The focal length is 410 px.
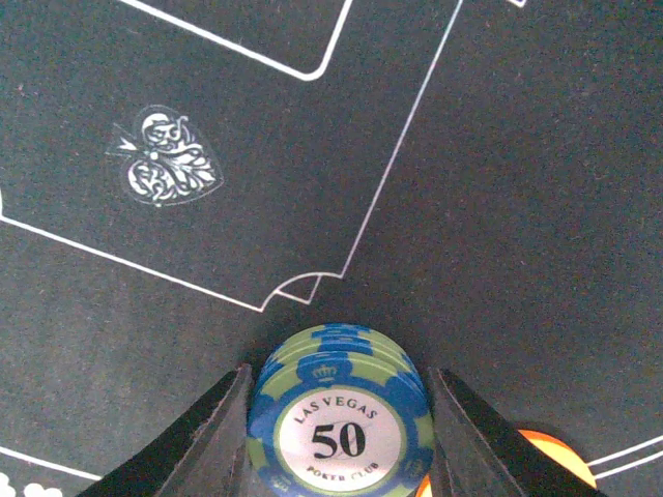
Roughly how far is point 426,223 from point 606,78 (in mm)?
47

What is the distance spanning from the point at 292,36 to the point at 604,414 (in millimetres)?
119

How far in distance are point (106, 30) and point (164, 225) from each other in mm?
39

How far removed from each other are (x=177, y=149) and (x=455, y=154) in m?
0.058

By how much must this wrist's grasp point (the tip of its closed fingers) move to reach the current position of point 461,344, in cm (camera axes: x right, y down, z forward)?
(2.9, -1.1, 0.2)

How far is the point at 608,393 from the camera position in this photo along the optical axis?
0.338ft

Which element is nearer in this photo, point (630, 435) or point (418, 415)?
point (418, 415)

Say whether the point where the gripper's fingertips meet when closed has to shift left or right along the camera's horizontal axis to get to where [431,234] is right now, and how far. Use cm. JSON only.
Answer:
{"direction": "right", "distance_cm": 2.0}

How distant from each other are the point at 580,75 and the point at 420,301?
2.29 inches

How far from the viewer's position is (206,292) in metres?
0.091

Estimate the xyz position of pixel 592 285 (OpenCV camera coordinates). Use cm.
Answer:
(6.3, 0.8, 9.5)

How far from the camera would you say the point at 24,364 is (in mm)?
93

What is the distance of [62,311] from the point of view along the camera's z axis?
90mm

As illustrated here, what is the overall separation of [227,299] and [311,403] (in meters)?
0.029

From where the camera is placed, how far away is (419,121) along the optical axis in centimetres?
8.4

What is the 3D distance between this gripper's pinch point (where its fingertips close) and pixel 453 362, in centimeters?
2.9

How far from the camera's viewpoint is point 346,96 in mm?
82

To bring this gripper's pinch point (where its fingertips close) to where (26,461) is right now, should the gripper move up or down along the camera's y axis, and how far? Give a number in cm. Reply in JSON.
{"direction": "down", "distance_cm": 1.9}

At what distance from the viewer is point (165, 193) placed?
85 millimetres

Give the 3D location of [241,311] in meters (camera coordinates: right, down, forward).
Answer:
(-0.019, 0.014, 0.092)

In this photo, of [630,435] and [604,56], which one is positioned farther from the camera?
[630,435]

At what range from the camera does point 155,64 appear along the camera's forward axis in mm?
78

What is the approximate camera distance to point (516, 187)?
3.47 inches

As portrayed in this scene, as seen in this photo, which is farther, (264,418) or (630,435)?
(630,435)

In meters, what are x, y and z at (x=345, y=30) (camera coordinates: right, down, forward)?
(0.004, -0.043, 0.078)
